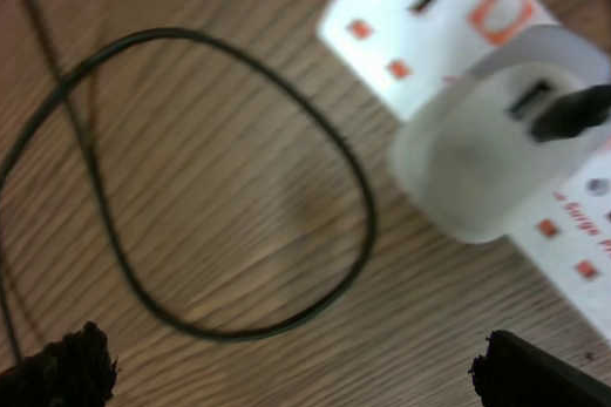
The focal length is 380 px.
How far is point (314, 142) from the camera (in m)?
0.189
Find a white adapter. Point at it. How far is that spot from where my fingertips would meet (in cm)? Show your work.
Where the fingertips would meet: pixel (301, 349), depth: about 9.5 cm
White adapter: pixel (472, 164), depth: about 12.0 cm
Forward = object depth - fingertip depth = 12.0 - 9.5 = 2.5 cm
Right of the fingertips: about 5.4 cm
Down from the fingertips: about -4.9 cm
Total distance = sqrt(forward^2 + right^2 + down^2) = sqrt(2.5^2 + 5.4^2 + (-4.9)^2) = 7.7 cm
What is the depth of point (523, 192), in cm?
11.8
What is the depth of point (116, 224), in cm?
22.6
